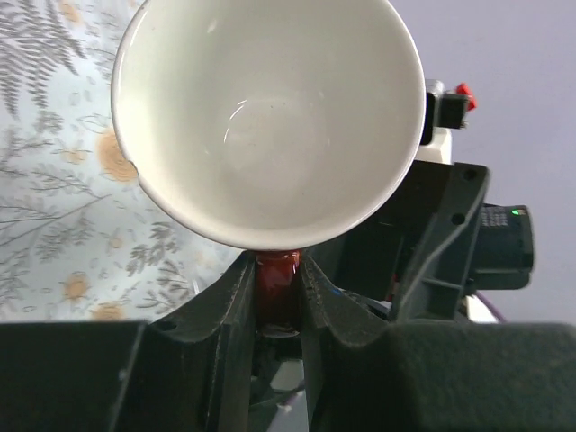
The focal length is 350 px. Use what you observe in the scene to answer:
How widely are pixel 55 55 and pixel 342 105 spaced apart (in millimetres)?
251

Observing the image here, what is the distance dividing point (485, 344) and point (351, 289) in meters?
0.220

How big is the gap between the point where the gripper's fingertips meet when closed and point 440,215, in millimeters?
113

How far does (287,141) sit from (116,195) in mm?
213

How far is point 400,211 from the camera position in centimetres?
24.3

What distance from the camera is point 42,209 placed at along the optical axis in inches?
9.78

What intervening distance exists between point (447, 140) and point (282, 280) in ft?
0.628

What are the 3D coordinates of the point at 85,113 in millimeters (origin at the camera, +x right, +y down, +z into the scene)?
(-160, -86, 286)

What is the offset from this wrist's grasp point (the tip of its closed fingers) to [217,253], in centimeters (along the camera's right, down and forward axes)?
(-7.2, 2.1, 25.9)

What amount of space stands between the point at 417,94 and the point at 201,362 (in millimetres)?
123

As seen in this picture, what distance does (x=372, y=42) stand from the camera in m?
0.134

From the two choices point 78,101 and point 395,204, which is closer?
point 395,204

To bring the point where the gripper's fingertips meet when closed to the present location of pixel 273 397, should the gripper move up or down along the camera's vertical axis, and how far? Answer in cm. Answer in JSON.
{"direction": "down", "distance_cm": 21.8}

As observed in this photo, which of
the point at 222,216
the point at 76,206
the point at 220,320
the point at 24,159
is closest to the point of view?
the point at 220,320

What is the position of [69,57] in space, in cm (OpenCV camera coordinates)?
(-17.0, -13.1, 28.1)

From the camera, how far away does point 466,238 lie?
21.7cm

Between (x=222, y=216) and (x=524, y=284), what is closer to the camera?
(x=222, y=216)

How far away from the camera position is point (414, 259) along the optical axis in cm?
18.3

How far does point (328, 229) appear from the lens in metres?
0.122

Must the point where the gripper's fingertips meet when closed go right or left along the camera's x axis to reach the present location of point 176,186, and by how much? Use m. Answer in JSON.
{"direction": "left", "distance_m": 0.036}

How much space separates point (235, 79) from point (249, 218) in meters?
0.057

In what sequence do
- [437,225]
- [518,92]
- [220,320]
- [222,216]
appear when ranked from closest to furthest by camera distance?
[220,320] < [222,216] < [437,225] < [518,92]

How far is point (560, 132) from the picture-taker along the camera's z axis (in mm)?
553

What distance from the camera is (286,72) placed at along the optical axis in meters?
0.140

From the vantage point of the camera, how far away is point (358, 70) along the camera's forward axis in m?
0.139

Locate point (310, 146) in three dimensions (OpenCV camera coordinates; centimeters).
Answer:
(1.2, -3.0, 14.7)
